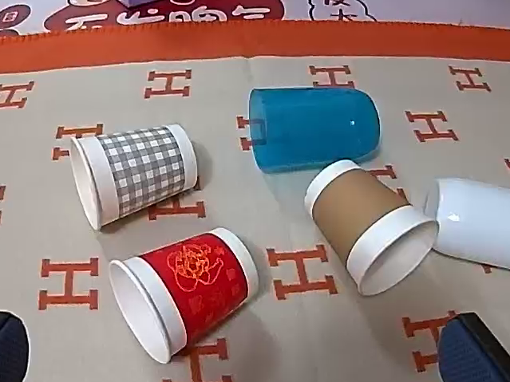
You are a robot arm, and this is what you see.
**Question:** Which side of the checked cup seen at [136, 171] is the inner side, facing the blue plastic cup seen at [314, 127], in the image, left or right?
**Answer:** Right

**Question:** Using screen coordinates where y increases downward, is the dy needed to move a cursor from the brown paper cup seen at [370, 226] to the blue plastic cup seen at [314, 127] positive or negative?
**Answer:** Negative

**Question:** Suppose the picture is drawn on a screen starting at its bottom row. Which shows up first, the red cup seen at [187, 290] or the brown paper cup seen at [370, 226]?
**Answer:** The red cup

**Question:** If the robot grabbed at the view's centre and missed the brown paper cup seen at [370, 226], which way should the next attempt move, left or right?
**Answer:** Right

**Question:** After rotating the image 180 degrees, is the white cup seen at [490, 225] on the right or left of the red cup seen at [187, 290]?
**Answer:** Left

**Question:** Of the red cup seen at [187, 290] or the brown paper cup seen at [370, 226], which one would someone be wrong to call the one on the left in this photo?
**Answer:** The brown paper cup

